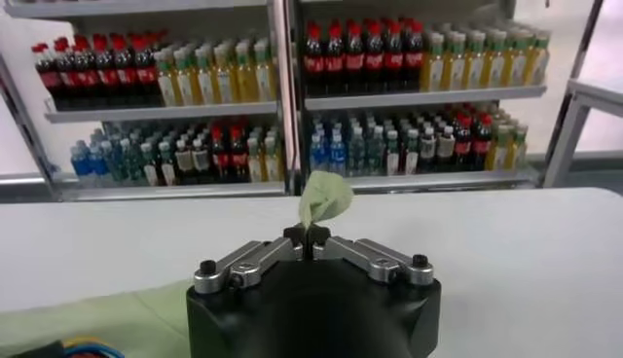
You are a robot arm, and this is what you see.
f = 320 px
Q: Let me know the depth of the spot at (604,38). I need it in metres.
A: 1.657 m
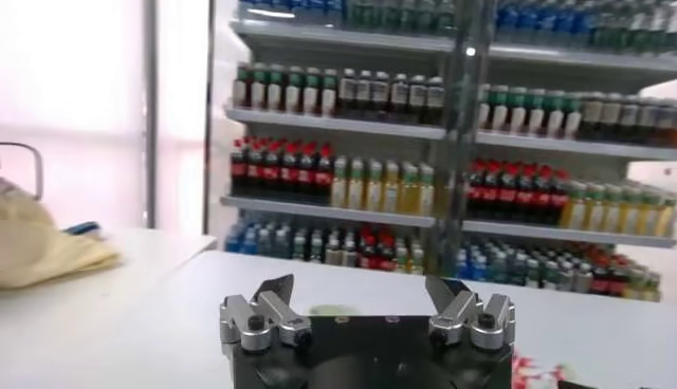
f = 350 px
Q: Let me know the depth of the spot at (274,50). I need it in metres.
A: 1.628 m
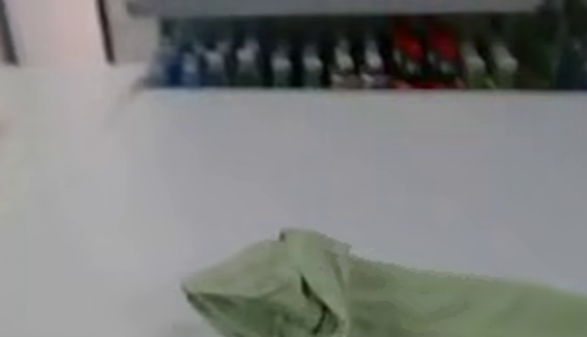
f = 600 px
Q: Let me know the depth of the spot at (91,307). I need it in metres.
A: 0.310 m
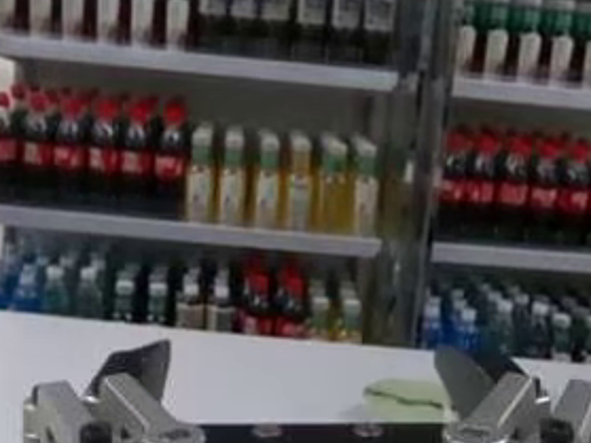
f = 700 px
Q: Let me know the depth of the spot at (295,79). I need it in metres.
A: 1.468 m
